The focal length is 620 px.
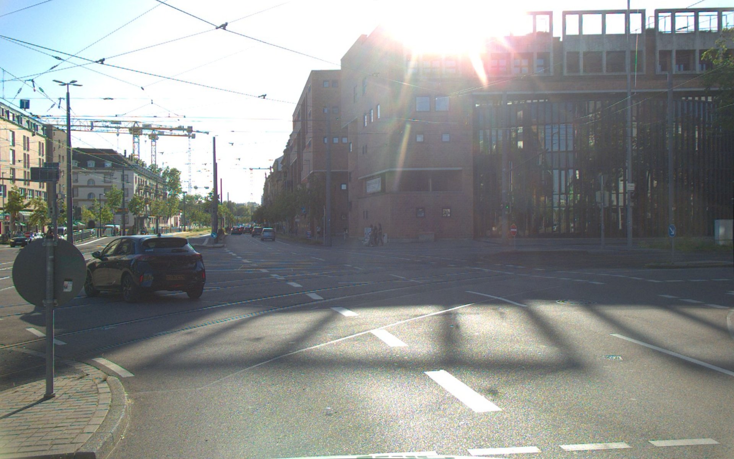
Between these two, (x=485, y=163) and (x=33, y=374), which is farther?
(x=485, y=163)

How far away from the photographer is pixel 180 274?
1334 centimetres

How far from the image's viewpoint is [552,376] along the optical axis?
21.1 feet

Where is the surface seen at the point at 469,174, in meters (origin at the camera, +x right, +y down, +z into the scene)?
(8.95, -4.55, 57.08)

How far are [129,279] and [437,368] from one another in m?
8.87

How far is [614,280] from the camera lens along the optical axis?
1624cm

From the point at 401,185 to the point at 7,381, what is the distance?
6370 centimetres

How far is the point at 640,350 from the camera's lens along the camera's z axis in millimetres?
7702

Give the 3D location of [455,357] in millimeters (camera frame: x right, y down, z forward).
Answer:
(985, 1501, 7414)

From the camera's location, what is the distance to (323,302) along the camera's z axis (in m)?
13.3

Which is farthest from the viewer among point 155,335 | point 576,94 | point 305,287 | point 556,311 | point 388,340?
point 576,94

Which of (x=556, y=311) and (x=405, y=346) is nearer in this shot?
(x=405, y=346)

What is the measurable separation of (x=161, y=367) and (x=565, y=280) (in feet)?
39.9

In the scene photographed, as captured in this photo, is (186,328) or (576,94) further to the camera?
(576,94)

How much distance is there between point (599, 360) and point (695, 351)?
148 centimetres

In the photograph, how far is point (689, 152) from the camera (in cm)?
5439

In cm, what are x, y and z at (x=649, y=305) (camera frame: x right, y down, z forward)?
(525, 144, 1173)

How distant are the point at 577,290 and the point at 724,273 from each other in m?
6.85

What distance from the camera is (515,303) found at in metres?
12.0

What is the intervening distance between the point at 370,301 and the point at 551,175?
4485cm

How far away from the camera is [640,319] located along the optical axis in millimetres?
10008

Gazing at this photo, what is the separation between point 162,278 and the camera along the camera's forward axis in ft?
42.8

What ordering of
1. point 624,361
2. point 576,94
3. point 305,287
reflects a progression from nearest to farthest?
point 624,361 → point 305,287 → point 576,94
